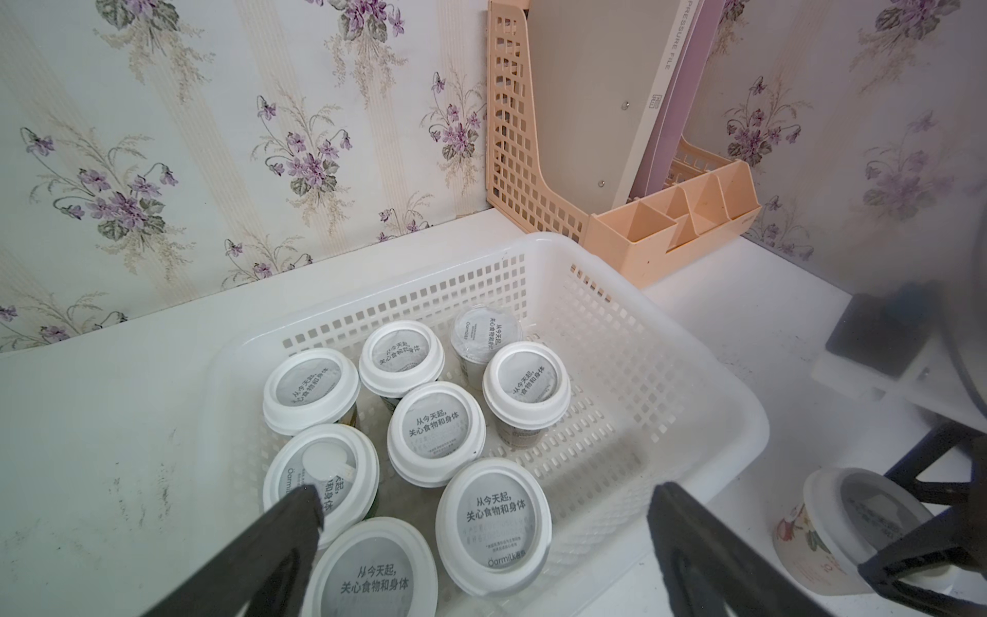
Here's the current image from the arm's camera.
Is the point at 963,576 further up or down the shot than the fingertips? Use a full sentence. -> The point at 963,576 is further down in the shot.
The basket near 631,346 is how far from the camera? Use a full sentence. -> The estimated depth of the basket near 631,346 from the camera is 0.33 m.
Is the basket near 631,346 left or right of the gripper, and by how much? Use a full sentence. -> Lining my fingers up with the basket near 631,346 takes a sideways move of 0.14 m to the right.
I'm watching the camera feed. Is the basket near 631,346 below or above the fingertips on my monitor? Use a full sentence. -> The basket near 631,346 appears above the fingertips in the picture.
